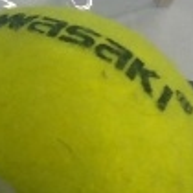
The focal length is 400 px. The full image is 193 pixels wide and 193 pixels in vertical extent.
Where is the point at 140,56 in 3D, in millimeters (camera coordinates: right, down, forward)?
(7, -7, 77)

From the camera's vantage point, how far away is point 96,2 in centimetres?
29.3

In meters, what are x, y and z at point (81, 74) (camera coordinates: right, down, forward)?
(-0.003, -0.004, 0.067)

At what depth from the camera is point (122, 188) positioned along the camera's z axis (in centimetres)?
6.3

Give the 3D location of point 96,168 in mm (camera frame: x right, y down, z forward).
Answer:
(0, 11, 62)

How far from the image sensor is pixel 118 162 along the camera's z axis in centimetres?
6.4

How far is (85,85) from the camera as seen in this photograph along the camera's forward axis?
6.6cm

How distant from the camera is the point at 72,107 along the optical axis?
0.064m

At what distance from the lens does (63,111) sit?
0.063m

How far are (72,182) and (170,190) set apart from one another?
0.017 meters

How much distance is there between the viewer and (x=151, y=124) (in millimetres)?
69

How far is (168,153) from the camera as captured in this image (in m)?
0.070

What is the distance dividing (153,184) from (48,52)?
0.089ft

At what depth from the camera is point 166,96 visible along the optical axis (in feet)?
0.244
